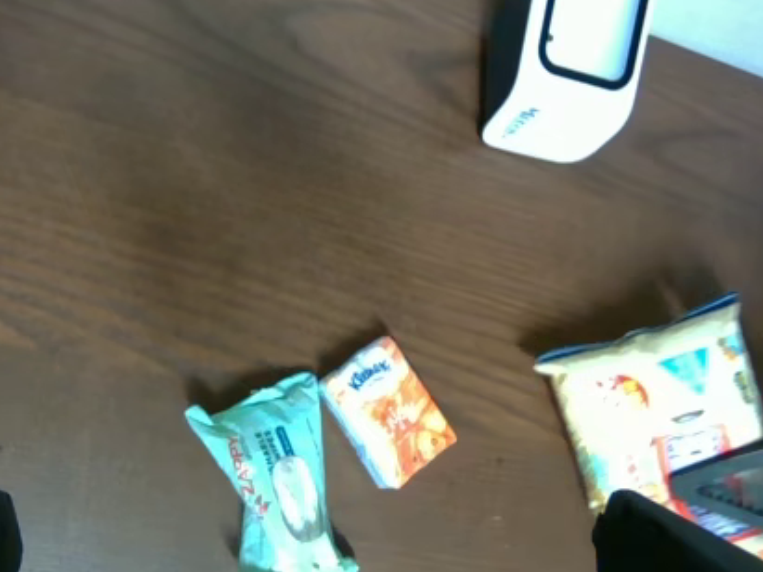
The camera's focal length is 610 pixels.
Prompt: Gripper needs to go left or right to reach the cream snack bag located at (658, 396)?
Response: Right!

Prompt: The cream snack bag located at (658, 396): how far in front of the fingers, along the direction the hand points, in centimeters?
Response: I'd say 24.0 centimeters.

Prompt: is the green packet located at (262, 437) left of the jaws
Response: yes

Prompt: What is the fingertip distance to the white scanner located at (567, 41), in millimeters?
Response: Around 393 millimeters to the white scanner located at (567, 41).

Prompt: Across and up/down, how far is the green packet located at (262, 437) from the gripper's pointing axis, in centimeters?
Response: The in-plane displacement from the gripper axis to the green packet located at (262, 437) amounts to 2.0 centimeters left and 12.4 centimeters down.

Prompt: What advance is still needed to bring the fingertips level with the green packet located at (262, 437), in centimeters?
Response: The green packet located at (262, 437): 18.4 centimeters.

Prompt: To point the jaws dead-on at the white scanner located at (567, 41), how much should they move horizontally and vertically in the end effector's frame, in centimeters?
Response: The in-plane displacement from the gripper axis to the white scanner located at (567, 41) amounts to 16.9 centimeters right and 6.0 centimeters up.

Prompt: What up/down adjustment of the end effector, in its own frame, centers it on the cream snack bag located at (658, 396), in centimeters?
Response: For the arm to point straight at the cream snack bag located at (658, 396), its up/down shift in the tool frame is 13.6 centimeters down.

